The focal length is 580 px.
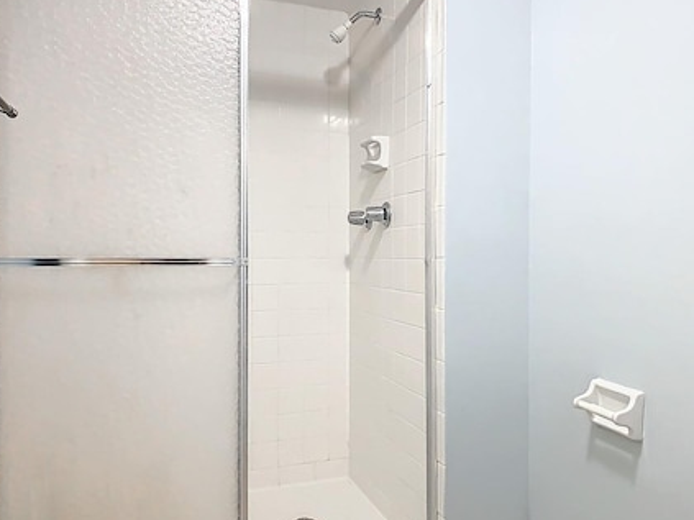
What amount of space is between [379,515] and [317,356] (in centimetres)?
78

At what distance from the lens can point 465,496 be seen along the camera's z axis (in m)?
1.91

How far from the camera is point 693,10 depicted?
142 cm

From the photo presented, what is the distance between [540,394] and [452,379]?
12.2 inches

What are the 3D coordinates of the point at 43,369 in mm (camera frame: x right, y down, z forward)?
(-798, 290, 1559)

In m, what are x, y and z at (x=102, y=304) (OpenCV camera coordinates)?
(-0.67, 0.12, 1.61)

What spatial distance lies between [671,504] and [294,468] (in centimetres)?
174

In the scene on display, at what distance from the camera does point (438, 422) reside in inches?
75.6

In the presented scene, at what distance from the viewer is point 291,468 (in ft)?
9.05

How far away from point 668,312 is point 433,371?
76 cm

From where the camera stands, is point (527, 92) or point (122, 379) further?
point (527, 92)

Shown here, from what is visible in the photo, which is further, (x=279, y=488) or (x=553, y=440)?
(x=279, y=488)

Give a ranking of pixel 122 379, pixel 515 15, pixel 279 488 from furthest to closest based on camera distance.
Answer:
pixel 279 488, pixel 515 15, pixel 122 379

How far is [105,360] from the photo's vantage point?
63.5 inches

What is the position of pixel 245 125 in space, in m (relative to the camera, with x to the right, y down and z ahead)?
(-0.30, -0.40, 1.73)

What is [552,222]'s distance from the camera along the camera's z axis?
74.0 inches

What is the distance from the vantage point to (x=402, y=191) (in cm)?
219

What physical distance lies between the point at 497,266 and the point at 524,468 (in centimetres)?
71

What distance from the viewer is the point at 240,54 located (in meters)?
1.73

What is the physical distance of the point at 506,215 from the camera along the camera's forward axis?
196 cm

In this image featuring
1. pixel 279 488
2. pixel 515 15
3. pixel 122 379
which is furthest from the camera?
pixel 279 488

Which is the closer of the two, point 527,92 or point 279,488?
point 527,92

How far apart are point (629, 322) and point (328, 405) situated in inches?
63.3
